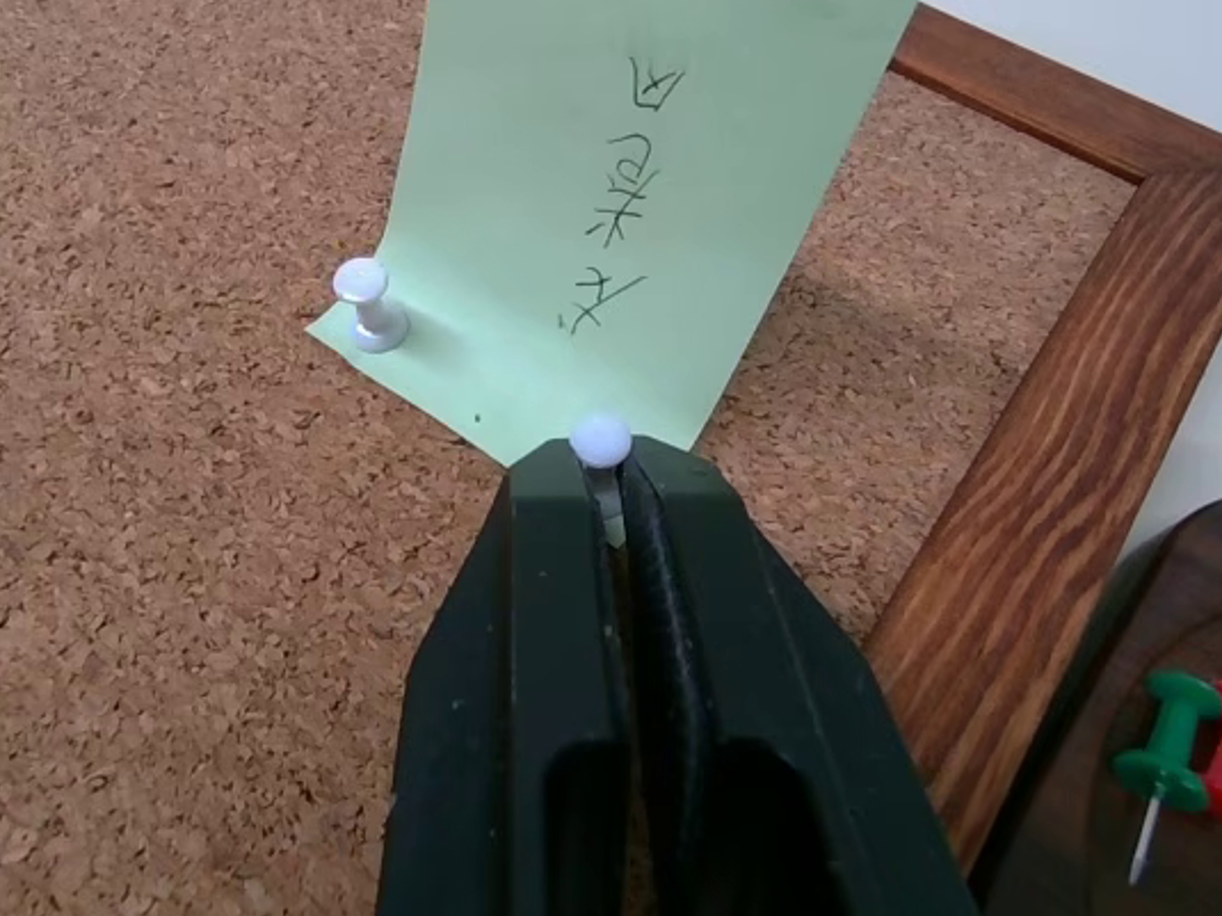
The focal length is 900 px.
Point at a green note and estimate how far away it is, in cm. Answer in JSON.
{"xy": [665, 26], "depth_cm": 9.2}
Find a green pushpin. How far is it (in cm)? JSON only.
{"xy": [1156, 773], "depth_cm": 9.0}
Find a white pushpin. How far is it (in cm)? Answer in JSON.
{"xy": [362, 282], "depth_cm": 10.9}
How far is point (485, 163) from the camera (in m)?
0.108
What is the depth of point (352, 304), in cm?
11.0
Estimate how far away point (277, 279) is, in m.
0.124
